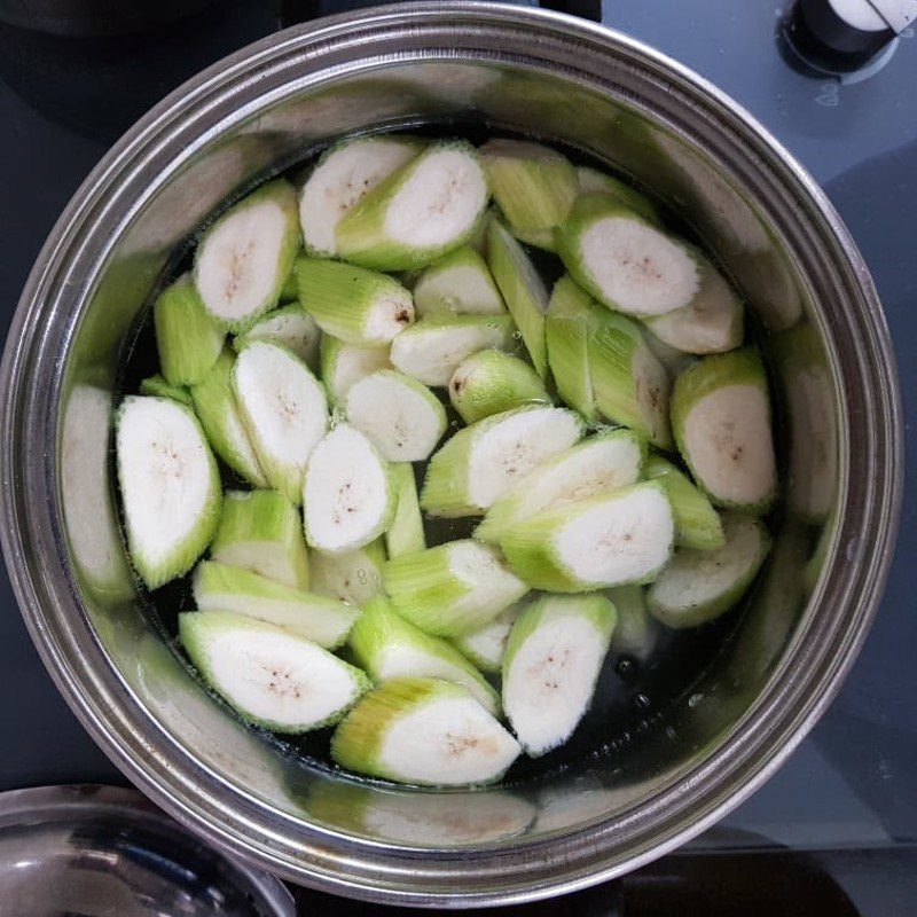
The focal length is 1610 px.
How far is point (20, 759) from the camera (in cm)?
53.9
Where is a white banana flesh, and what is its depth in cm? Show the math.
Location: (346, 492)
Edges: (341, 553), (350, 426)
Size in pixels = sqrt((350 - 341)^2 + (553 - 426)^2) = 127 px
True size: about 4.0 cm
Depth = focal length * true size / size in pixels = 1610 * 4.0 / 127 = 50.7 cm
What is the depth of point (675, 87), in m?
0.459
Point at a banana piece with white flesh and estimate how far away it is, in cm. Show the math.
Location: (164, 487)
Edges: (157, 398), (173, 577)
Size in pixels = sqrt((173 - 157)^2 + (577 - 398)^2) = 180 px
True size: about 5.7 cm
Depth = focal length * true size / size in pixels = 1610 * 5.7 / 180 = 51.0 cm
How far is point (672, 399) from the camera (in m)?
0.517
